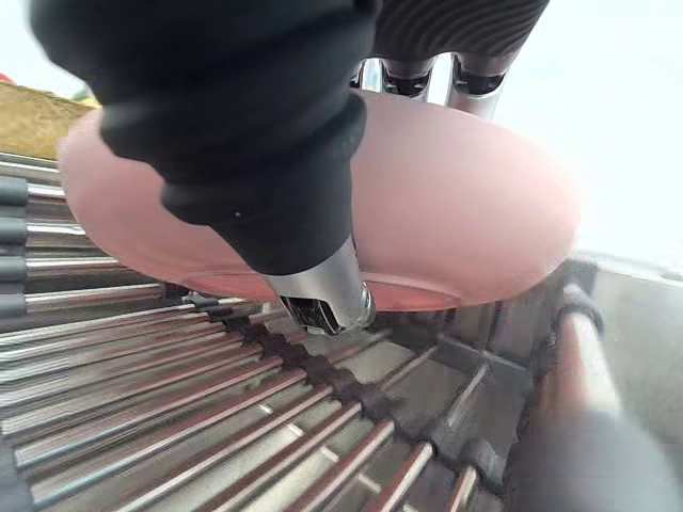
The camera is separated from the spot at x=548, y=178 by 9.0 cm.
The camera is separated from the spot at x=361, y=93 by 7.8 cm.
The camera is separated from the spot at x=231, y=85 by 3.9 cm.
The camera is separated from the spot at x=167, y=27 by 3.5 cm.
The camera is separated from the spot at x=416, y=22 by 7.9 cm.
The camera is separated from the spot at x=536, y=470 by 8.9 cm.
